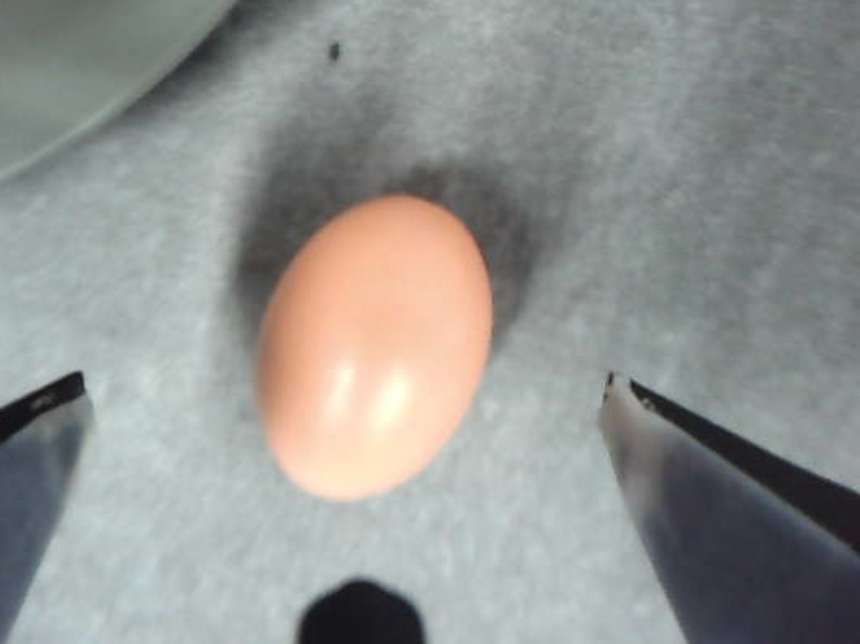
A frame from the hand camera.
the egg at <378, 316> distance from viewpoint: 0.134 m
side shift to align with the egg at <378, 316>: right by 0.005 m
Hand cam up/down from the gripper's centerline for the egg at <378, 316>: up
